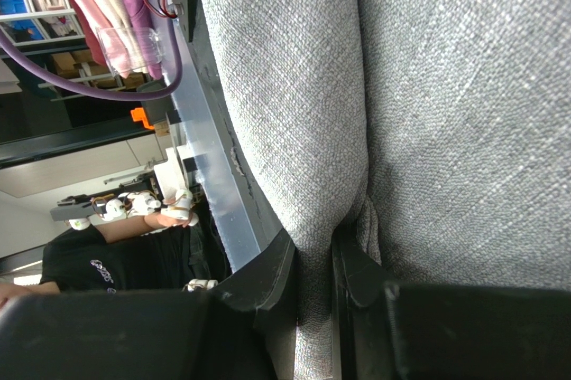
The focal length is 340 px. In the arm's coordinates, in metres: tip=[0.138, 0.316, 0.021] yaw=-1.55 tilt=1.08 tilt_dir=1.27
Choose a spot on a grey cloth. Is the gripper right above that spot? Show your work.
Grey cloth: at (510, 93)
Spot straight below the gripper: (338, 218)
Error right in the image ≈ 0.063 m
Error up in the image ≈ 0.076 m
Image right, in the arm's axes = (cos(yaw), sin(yaw)) = (cos(-1.55), sin(-1.55)) = (0.021, -1.000)
Image up, in the arm's axes = (-sin(yaw), cos(yaw)) = (1.000, 0.021)
Move = error right × image right + error up × image up = 0.063 × (0.021, -1.000) + 0.076 × (1.000, 0.021) = (0.077, -0.061) m
New position = tip + move = (0.138, 0.316) + (0.077, -0.061) = (0.215, 0.255) m
Distance to move = √(0.077² + (-0.061)²) = 0.098 m
Lined up (within 0.02 m)? 0.098 ≥ 0.02, so no
